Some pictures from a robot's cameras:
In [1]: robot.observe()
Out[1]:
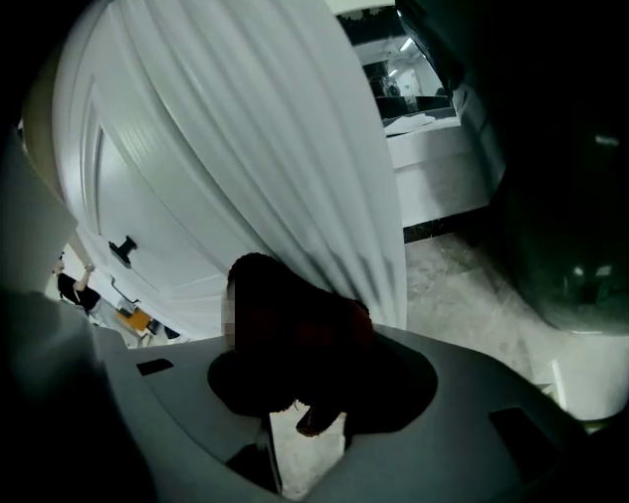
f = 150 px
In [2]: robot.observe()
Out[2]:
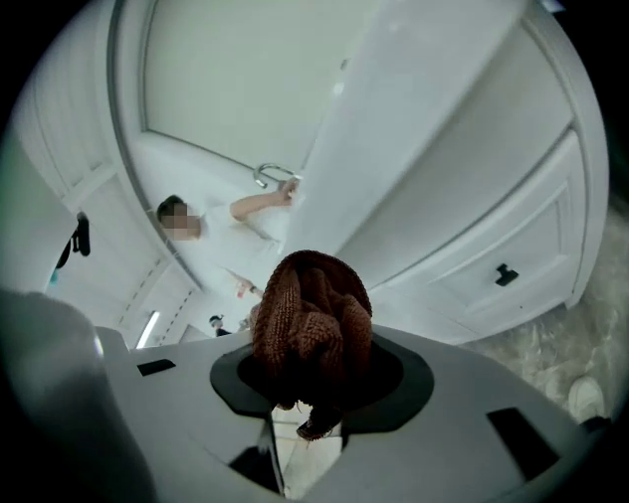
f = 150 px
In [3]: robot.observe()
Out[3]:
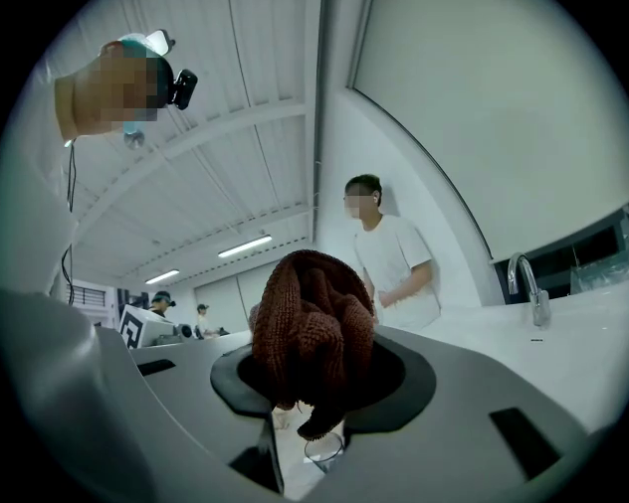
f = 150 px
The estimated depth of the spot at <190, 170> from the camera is 1.399 m.
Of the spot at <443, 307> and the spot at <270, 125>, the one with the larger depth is the spot at <270, 125>.
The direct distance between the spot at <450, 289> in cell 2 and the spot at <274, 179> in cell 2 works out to 0.952 m.
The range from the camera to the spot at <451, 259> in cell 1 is 0.472 m.
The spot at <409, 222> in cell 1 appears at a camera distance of 0.537 m.
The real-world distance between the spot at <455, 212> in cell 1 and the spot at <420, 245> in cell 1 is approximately 0.204 m.
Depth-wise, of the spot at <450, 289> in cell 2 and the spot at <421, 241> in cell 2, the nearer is the spot at <421, 241> in cell 2.
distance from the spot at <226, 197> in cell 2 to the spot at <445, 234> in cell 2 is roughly 1.020 m
